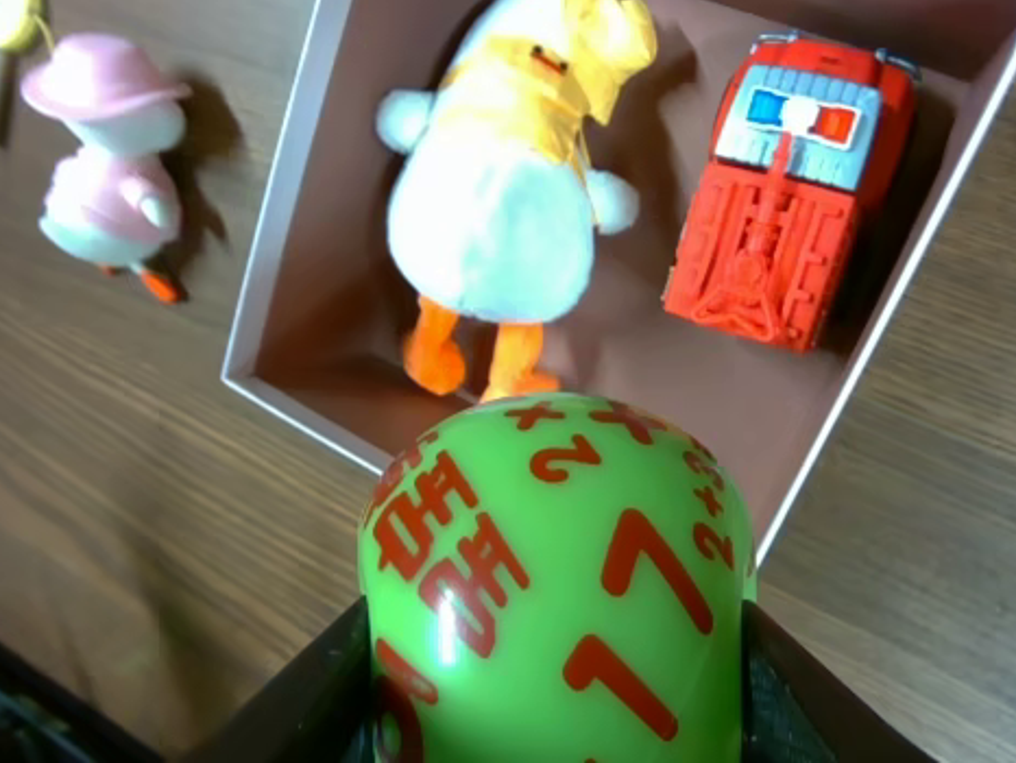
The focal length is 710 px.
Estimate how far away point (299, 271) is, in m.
0.259
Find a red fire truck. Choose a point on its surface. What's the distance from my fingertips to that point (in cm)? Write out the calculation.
Where the fingertips would meet: at (569, 627), depth: about 9.5 cm
Red fire truck: at (812, 127), depth: about 19.3 cm
Ahead = object depth - fingertip depth = 19.3 - 9.5 = 9.8 cm
Right of the fingertips: about 6.6 cm
Down from the fingertips: about -10.1 cm
Total distance = sqrt(ahead^2 + right^2 + down^2) = sqrt(9.8^2 + 6.6^2 + (-10.1)^2) = 15.5 cm
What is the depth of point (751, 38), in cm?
26.0
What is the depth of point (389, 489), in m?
0.091
